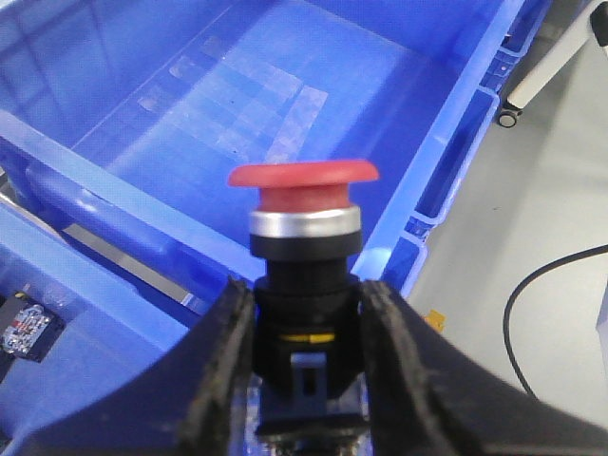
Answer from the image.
Q1. Tell me the distance from the viewpoint to the surface at [199, 64]. Answer in a sentence.
A1. The surface at [199, 64] sits about 0.524 m away.

Q2. Tell me the distance from the viewpoint to the surface at [384, 345]. Answer in a sentence.
A2. The surface at [384, 345] sits about 0.086 m away.

Q3. Tell me the distance from the viewpoint to the surface at [285, 349]. Answer in a sentence.
A3. The surface at [285, 349] sits about 0.104 m away.

Q4. Tell me the distance from the viewpoint to the surface at [228, 269]. Answer in a sentence.
A4. The surface at [228, 269] sits about 0.247 m away.

Q5. Tell me the distance from the viewpoint to the surface at [445, 127]. Answer in a sentence.
A5. The surface at [445, 127] sits about 0.318 m away.

Q6. Tell me the distance from the viewpoint to the surface at [117, 66]. Answer in a sentence.
A6. The surface at [117, 66] sits about 0.446 m away.

